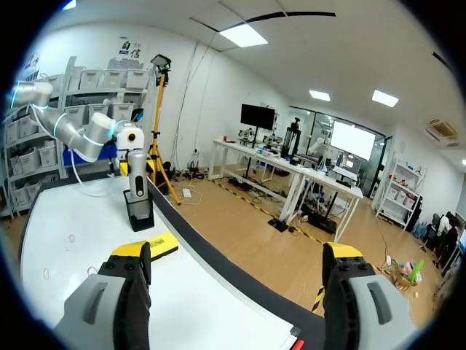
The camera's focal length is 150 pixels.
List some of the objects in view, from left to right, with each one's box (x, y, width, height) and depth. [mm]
yellow block: [111, 241, 36, 16], 72 mm
yellow block: [119, 161, 9, 15], 294 mm
yellow block: [147, 232, 31, 29], 314 mm
yellow tripod: [151, 73, 30, 132], 1697 mm
white power strip: [182, 188, 9, 10], 2103 mm
black monitor: [240, 104, 35, 26], 2360 mm
white desk: [286, 168, 77, 74], 1291 mm
yellow block: [326, 242, 37, 16], 70 mm
white screen: [331, 121, 44, 39], 1446 mm
white desk: [331, 166, 27, 16], 1620 mm

